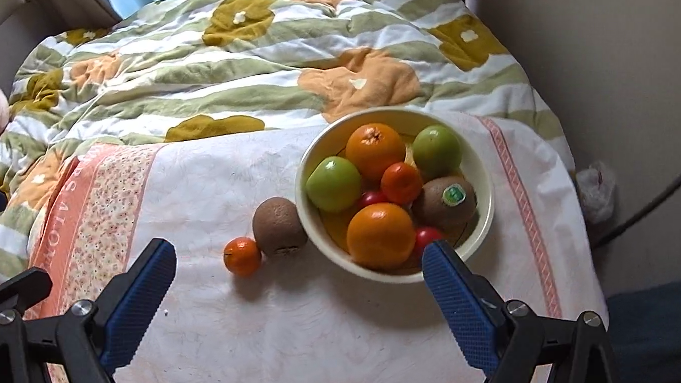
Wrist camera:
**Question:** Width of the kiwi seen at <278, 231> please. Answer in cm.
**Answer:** about 4.4 cm

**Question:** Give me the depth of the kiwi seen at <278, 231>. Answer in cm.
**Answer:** about 26.7 cm

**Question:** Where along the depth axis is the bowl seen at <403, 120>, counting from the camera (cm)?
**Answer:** about 33.9 cm

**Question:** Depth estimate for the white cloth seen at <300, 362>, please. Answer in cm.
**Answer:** about 22.4 cm

